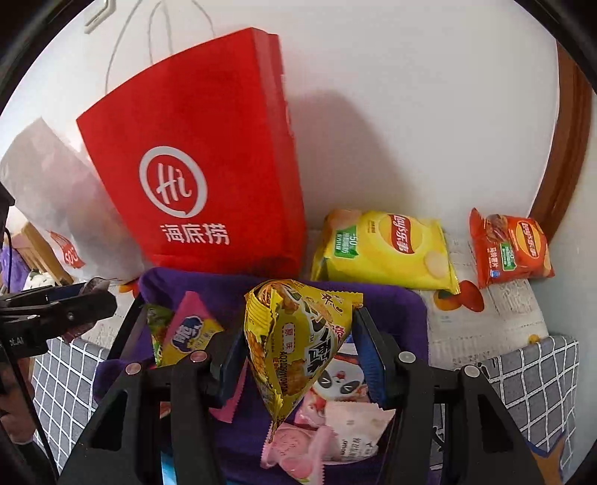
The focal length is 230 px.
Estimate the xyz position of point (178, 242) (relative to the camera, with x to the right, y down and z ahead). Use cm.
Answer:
(-15.3, -1.4, 25.1)

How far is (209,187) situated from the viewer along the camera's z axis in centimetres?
19.0

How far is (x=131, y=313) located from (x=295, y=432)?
0.803 ft

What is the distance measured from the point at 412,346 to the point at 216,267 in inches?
9.29

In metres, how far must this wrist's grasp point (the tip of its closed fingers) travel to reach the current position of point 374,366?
0.06

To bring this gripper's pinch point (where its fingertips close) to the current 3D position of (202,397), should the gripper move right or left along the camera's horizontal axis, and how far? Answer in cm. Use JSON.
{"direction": "left", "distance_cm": 3.4}

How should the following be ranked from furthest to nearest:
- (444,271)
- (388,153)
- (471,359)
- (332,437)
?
1. (388,153)
2. (444,271)
3. (471,359)
4. (332,437)

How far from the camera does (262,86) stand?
12.2 cm

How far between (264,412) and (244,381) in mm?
38

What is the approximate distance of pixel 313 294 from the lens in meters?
0.10

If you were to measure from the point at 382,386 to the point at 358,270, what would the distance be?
19.0cm

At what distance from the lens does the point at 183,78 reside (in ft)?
0.38

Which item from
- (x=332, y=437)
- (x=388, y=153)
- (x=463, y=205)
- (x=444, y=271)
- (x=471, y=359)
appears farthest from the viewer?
(x=463, y=205)

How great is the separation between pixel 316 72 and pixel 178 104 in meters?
0.17

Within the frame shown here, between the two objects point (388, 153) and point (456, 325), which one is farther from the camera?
point (388, 153)

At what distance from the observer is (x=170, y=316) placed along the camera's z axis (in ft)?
0.70

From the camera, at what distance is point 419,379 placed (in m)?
0.06

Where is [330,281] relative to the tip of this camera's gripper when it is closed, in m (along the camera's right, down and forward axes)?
(0.028, -0.007, 0.117)

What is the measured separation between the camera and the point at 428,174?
0.942 feet

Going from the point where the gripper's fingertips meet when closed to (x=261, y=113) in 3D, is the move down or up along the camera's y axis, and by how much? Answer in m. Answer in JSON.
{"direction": "up", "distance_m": 0.134}

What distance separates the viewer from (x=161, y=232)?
0.799 feet

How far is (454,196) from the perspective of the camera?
0.30 metres

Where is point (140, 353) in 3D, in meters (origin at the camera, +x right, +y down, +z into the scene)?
(-0.199, 0.121, 0.210)

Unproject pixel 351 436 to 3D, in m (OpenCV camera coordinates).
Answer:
(0.035, 0.133, 0.126)

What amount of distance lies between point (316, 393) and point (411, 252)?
0.19m

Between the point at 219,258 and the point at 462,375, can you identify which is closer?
the point at 462,375

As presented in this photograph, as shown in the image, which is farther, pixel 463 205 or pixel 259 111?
pixel 463 205
